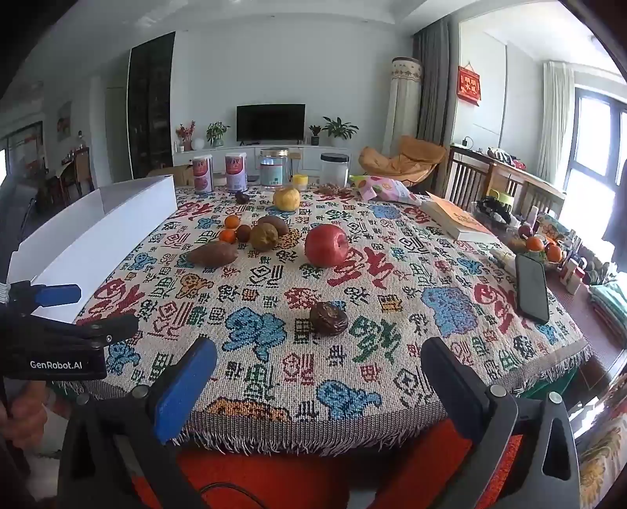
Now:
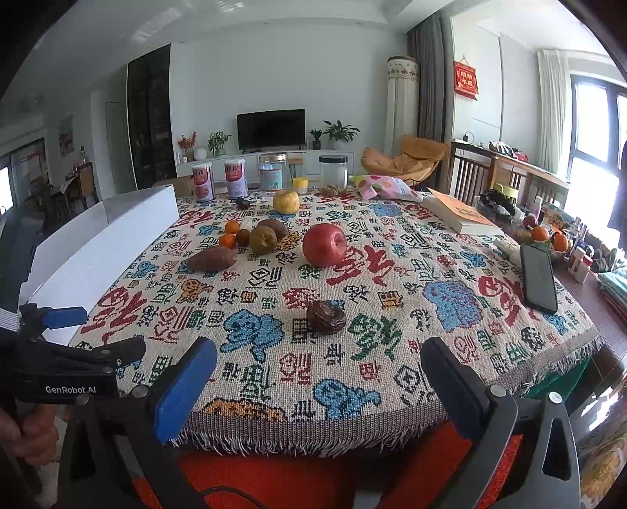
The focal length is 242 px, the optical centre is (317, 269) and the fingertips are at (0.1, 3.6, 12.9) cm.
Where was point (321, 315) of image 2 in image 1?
[325, 317]
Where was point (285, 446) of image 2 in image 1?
[287, 446]
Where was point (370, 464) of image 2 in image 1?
[364, 463]
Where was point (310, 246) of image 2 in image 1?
[313, 246]
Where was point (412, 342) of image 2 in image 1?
[410, 346]
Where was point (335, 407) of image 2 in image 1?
[338, 407]
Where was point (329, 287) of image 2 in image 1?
[330, 288]
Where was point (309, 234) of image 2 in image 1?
[312, 234]
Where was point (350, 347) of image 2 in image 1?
[351, 349]
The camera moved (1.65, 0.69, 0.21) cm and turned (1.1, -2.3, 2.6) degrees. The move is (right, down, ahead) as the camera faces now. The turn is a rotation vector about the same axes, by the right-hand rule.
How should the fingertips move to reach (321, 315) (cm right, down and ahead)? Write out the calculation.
Match in image 1: (325, 317)
Lens distortion: small
Corrected for the turn = (325, 317) rotated by (-1.1, 2.3, -2.6) degrees = (337, 321)
Parallax in x = 337 − 321 = 16 px
Pixels from centre = 337 − 317 = 20 px
Depth = (focal length × move right − pixels from centre × move ahead) ÷ parallax = (242 × 1.65 − 20 × 0.21) ÷ 16 = (399.3 − 4.2) ÷ 16 = 395.1 ÷ 16 = 24.7 cm
Right of the camera = (x − centre x) × depth ÷ focal length = (321 − 317) × 24.7 ÷ 242 = 0.4 cm
Down from the camera = (y − centre y) × depth ÷ focal length = (315 − 269) × 24.7 ÷ 242 = 4.7 cm
From the fingertips = (right, down, depth) − fingertips = (0.4, 4.7, 24.7) − (0.1, 3.6, 12.9) = (0.3, 1.1, 11.8) cm
Is that point where the fingertips would close? no
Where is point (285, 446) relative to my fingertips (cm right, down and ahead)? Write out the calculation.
Match in image 1: (287, 446)
Lens distortion: too large to triangulate
Estimated depth ≈ 17.0 cm
Right of the camera ≈ -2.8 cm
Down from the camera ≈ 15.7 cm
From the fingertips = (right, down, depth) − fingertips = (-2.8, 15.7, 17.0) − (0.1, 3.6, 12.9) = (-2.9, 12.1, 4.1) cm
Is that point where the fingertips would close? no
